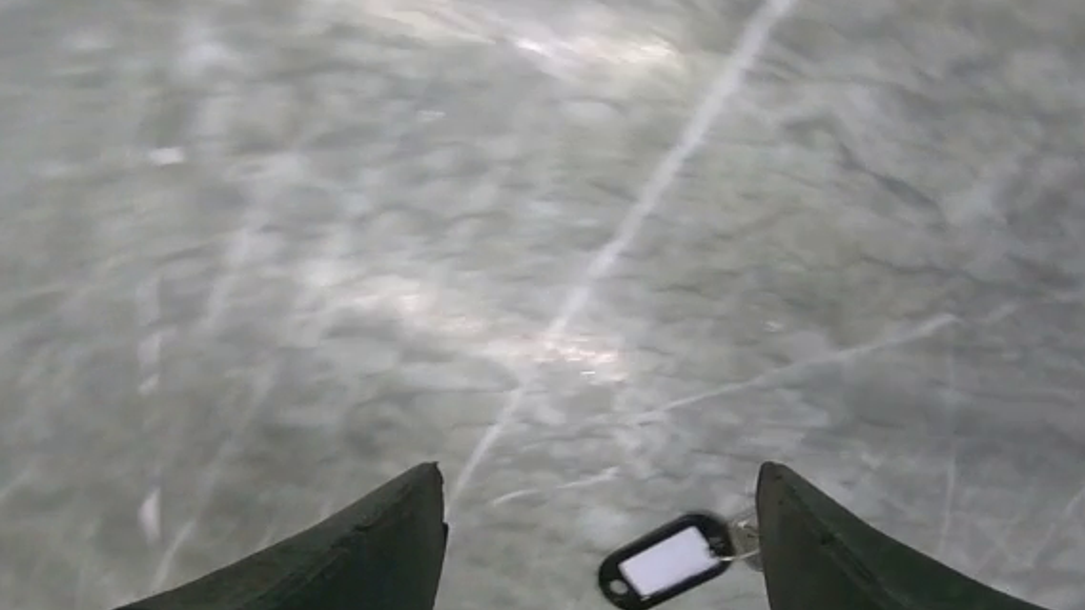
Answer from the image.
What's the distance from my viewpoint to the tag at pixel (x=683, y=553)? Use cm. 23.2
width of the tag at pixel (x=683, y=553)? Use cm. 2.1
